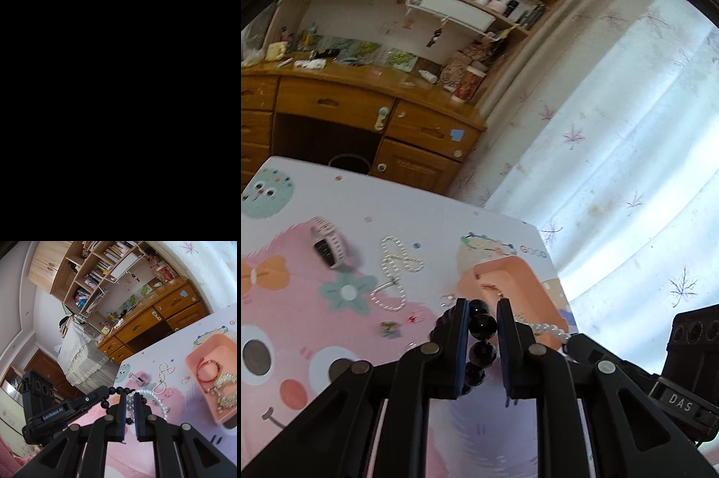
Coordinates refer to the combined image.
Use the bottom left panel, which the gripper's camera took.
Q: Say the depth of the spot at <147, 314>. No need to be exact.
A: About 80 centimeters.
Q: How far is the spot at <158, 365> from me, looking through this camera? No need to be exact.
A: About 37 centimeters.
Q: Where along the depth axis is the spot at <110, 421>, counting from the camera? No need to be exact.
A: About 7 centimeters.
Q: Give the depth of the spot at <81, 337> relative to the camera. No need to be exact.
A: About 140 centimeters.
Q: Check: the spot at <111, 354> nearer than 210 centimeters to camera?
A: Yes.
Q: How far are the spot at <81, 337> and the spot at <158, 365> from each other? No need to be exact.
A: About 125 centimeters.
